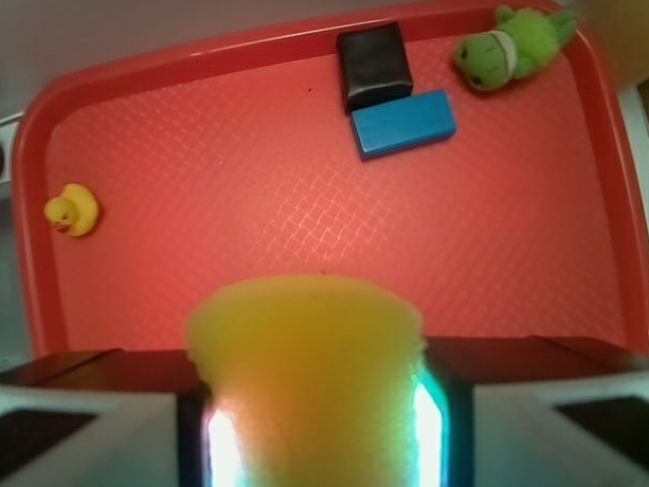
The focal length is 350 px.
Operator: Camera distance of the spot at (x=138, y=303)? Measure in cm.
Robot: 22.9 cm
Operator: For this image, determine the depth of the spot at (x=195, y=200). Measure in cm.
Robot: 23.2 cm
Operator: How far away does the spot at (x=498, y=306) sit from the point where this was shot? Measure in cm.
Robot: 22.8 cm
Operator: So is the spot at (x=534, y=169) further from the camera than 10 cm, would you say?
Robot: yes
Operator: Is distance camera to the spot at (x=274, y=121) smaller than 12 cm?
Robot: no
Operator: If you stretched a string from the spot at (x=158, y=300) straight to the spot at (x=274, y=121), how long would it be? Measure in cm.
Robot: 14.4 cm
